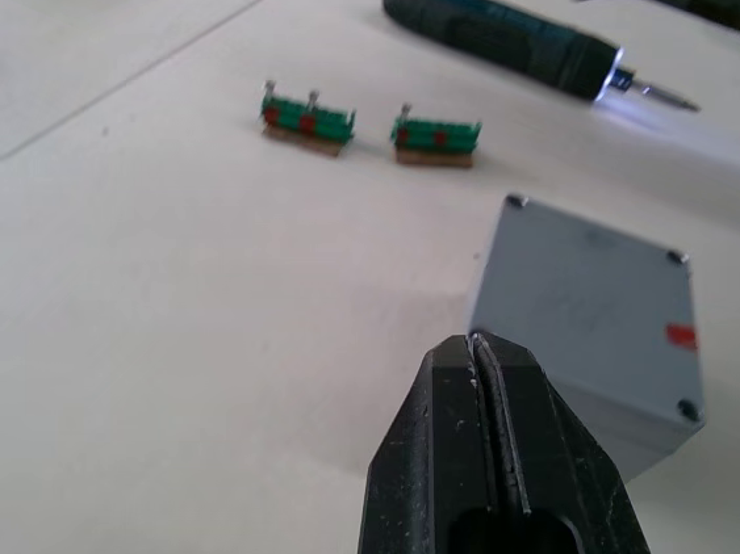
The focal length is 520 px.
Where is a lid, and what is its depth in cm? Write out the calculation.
Position in the image: (584, 305)
Edge pixels: (485, 271), (695, 347)
Span in pixels = sqrt((695 - 485)^2 + (347 - 271)^2) = 223 px
True span: about 7.1 cm
Depth = focal length * true span / span in pixels = 520 * 7.1 / 223 = 16.6 cm
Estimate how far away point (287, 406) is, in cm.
18.3
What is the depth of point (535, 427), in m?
0.066
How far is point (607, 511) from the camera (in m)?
0.060
